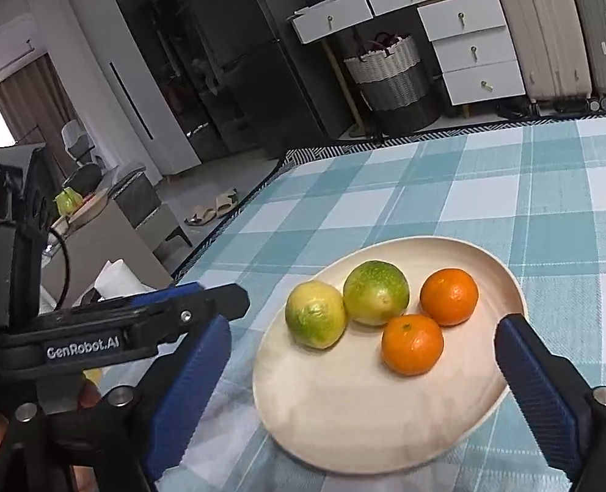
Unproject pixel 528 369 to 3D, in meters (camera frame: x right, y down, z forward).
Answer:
(0.058, 0.034, 0.083)

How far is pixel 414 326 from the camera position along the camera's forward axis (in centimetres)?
21.8

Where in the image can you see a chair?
(126, 203)

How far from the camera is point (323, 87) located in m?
1.880

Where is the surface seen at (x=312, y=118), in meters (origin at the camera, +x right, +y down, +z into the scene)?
(0.038, -0.666, 1.888)

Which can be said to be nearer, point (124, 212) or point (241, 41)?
point (124, 212)

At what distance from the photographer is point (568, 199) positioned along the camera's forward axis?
27.3cm

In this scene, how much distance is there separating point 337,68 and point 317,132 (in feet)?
1.205

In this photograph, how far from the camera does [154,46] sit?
2.243 m

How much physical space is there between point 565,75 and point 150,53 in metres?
2.575

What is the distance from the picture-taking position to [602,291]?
19.2 cm

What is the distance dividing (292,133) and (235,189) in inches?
17.48

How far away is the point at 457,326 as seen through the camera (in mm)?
237

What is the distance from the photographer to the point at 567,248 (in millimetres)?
237

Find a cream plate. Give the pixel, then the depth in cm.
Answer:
[358,423], 22.0 cm

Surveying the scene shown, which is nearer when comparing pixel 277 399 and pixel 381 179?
pixel 277 399

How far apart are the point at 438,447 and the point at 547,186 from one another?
26.9 cm

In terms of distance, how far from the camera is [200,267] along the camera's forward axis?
0.513 metres

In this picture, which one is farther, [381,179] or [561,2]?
[561,2]
